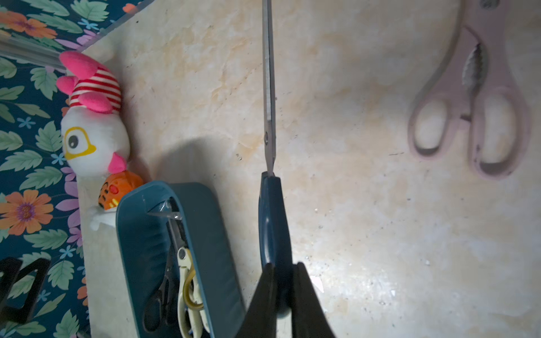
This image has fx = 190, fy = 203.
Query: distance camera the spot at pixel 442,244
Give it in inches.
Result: around 6.6 in
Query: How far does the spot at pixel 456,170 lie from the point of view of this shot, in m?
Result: around 0.160 m
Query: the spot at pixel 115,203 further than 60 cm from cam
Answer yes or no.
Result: no
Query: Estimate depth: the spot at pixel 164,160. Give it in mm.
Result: around 329 mm
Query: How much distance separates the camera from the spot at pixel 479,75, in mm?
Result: around 150 mm
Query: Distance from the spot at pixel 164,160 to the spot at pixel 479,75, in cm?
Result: around 40.0 cm
